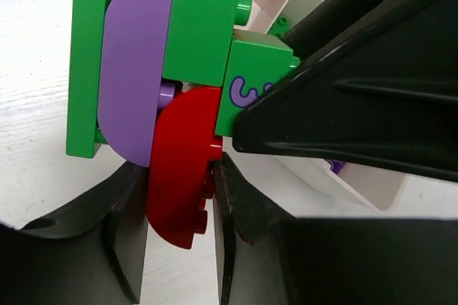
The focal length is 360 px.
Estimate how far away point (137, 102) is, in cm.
11.8
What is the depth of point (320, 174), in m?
0.337
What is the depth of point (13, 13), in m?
0.314
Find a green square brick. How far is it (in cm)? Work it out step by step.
Location: (208, 4)
Edge pixels: (169, 24), (232, 35)
Apparent span = sqrt((232 - 169)^2 + (35 - 24)^2) = 64 px
True span ≈ 2.0 cm
Depth = focal length * true span / apparent span = 360 * 2.0 / 64 = 11.2 cm
